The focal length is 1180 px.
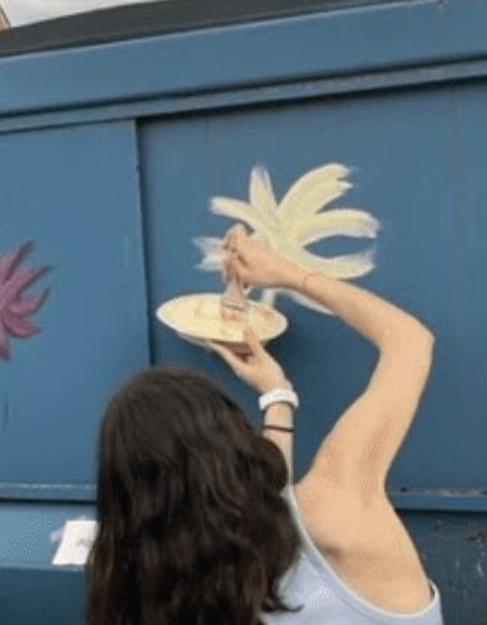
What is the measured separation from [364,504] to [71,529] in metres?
0.87

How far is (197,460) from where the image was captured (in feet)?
5.07

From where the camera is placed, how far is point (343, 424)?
5.66 feet

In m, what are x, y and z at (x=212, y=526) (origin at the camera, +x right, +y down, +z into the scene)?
(-0.04, 0.28, 1.52)

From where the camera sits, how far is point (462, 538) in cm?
209

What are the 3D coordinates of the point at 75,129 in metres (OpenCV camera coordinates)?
(-0.33, -0.36, 2.40)

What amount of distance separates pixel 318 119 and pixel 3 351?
83 cm

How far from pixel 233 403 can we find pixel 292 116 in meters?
0.75

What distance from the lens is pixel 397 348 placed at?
1849 mm

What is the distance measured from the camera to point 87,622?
168 centimetres

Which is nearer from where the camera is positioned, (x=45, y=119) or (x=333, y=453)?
(x=333, y=453)

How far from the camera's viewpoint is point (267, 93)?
2206 millimetres

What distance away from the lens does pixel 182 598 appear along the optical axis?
1.54 m

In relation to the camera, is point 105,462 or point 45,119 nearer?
point 105,462

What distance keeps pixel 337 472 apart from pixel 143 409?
0.31 meters

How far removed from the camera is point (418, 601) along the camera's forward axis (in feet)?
5.34

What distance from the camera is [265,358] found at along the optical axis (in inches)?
79.9

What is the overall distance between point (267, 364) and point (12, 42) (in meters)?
1.03

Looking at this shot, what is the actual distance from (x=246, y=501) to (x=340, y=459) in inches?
8.1

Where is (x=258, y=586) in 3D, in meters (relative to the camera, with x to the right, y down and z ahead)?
(0.02, 0.37, 1.54)
